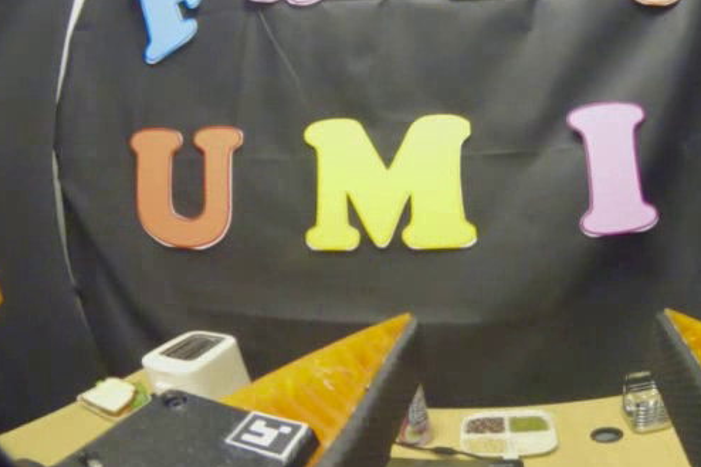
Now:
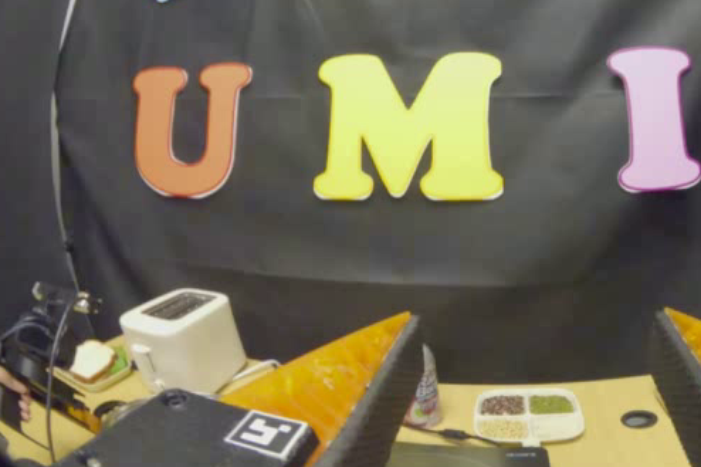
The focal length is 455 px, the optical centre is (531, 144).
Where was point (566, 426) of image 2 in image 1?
[542, 442]
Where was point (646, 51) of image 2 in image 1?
[603, 107]
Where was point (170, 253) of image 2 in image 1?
[178, 299]
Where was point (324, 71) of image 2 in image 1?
[309, 134]
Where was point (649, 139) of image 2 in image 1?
[607, 189]
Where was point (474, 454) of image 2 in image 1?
[461, 466]
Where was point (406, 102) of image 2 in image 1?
[385, 163]
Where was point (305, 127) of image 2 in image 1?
[295, 185]
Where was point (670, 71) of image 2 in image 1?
[626, 125]
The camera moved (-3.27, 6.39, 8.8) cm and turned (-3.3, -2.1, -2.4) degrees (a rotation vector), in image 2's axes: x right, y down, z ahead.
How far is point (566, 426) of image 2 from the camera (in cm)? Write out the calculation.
Match in image 1: (542, 442)
Lens distortion: too large to triangulate
Depth by eye ≈ 52.0 cm
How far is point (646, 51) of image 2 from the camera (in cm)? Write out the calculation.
Match in image 1: (603, 107)
Lens distortion: too large to triangulate
Depth by eye ≈ 83.2 cm
